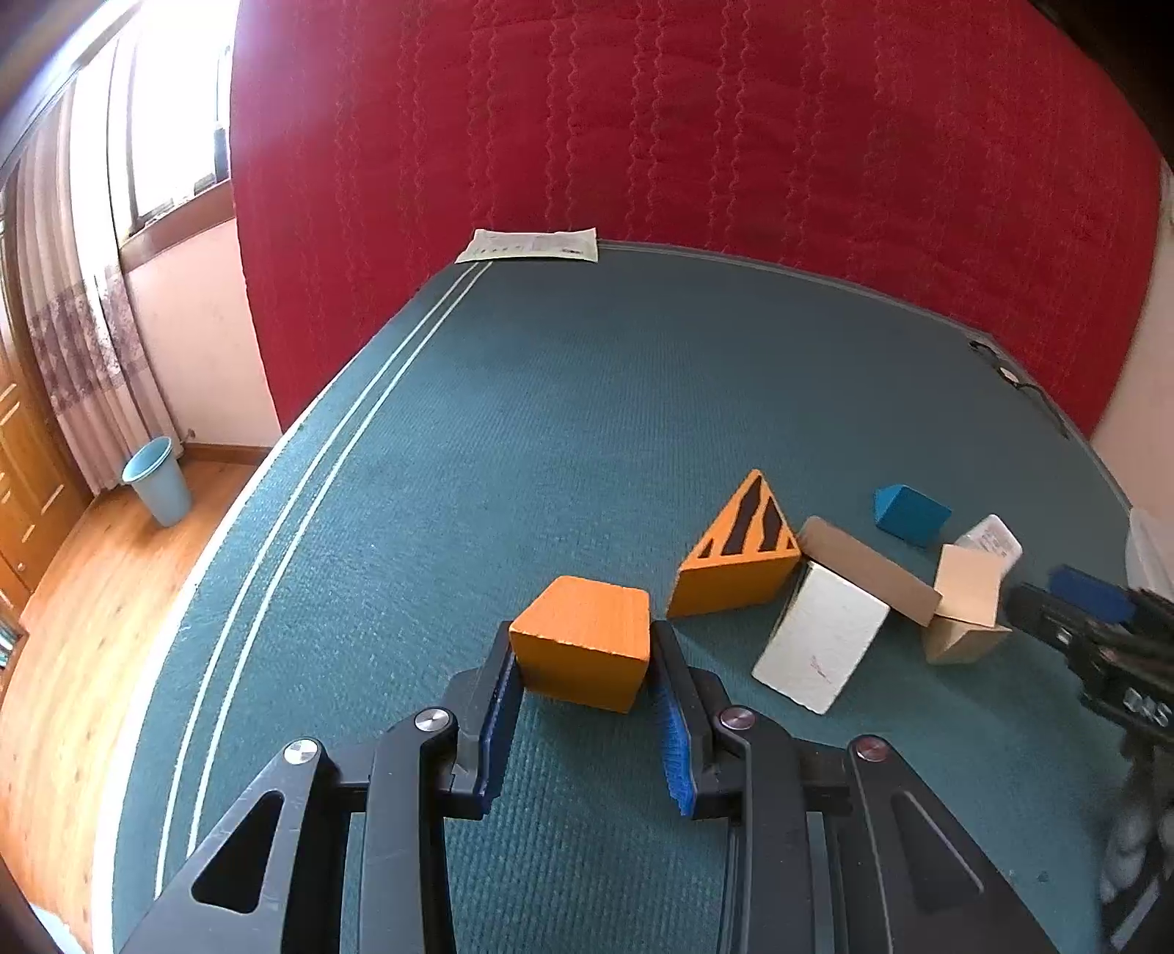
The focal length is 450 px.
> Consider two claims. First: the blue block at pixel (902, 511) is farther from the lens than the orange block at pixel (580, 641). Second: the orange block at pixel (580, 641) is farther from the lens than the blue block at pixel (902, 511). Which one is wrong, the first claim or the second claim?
The second claim.
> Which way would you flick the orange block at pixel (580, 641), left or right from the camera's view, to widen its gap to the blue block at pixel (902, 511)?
Left.
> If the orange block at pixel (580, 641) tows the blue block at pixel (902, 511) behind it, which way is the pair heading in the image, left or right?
Left.
